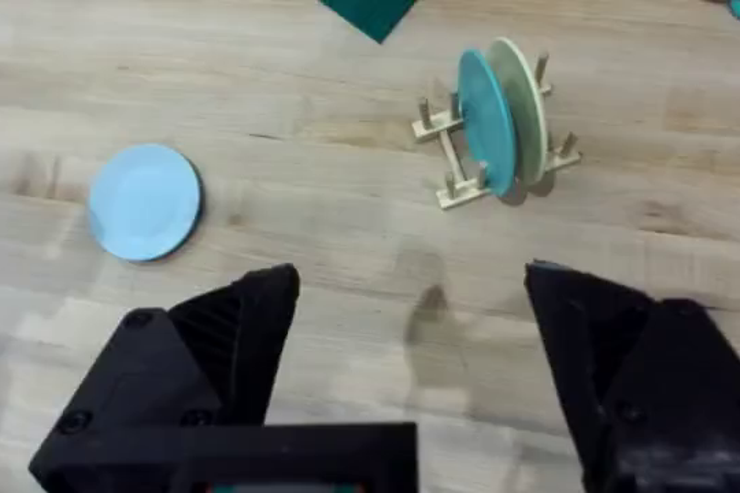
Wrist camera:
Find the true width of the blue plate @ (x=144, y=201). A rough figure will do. 12 centimeters
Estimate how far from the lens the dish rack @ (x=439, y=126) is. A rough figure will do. 45 centimeters
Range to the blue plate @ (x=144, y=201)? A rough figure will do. 49 centimeters
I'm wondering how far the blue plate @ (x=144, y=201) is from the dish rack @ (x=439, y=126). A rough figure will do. 29 centimeters
